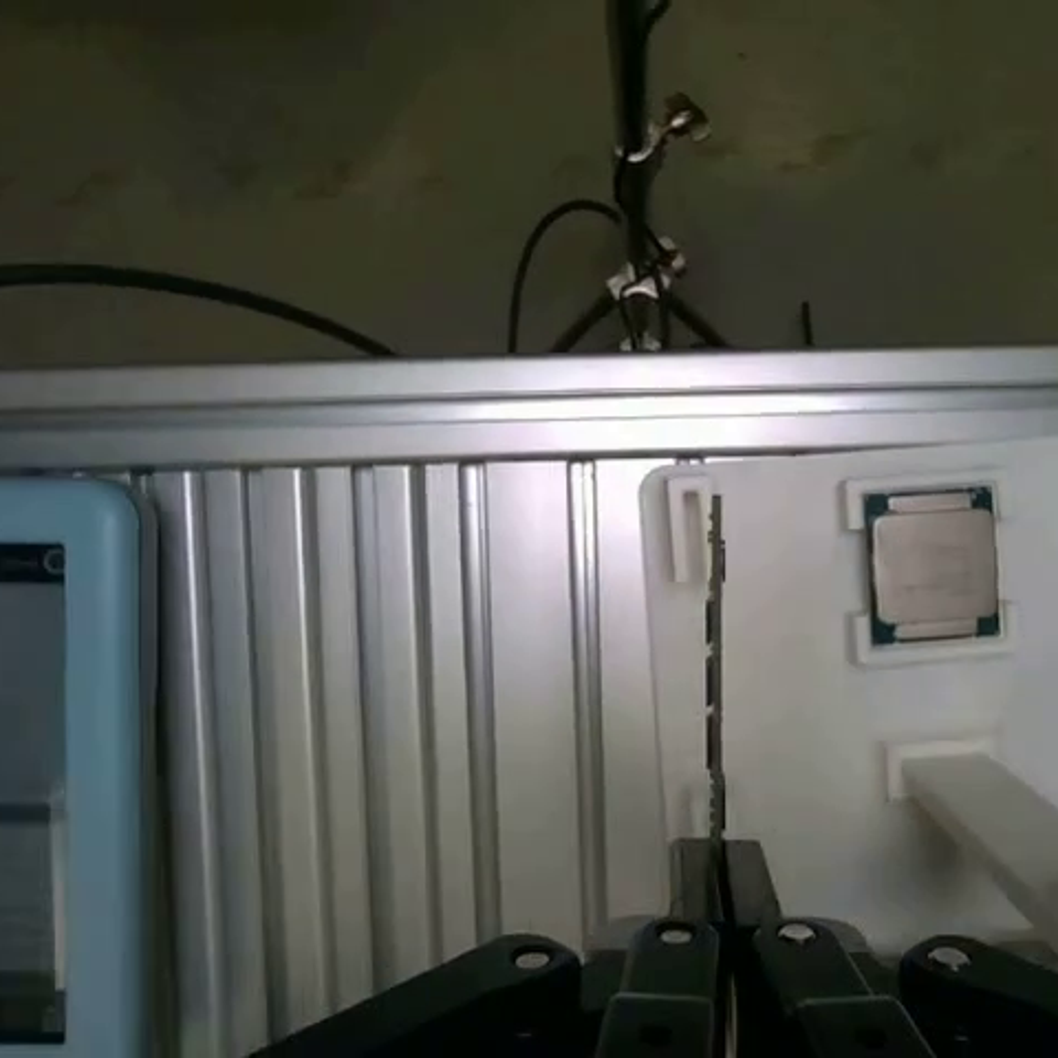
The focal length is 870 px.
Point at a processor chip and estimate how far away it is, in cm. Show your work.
Position in the image: (931, 565)
Edges: (926, 490), (936, 640)
Apparent size = sqrt((936 - 926)^2 + (640 - 490)^2) = 150 px
Real size: about 5.2 cm
Depth = focal length * real size / apparent size = 870 * 5.2 / 150 = 30.2 cm
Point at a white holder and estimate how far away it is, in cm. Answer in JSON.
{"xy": [799, 730], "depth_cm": 31.2}
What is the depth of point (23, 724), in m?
0.281
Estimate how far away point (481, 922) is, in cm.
31.9
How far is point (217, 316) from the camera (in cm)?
116.3
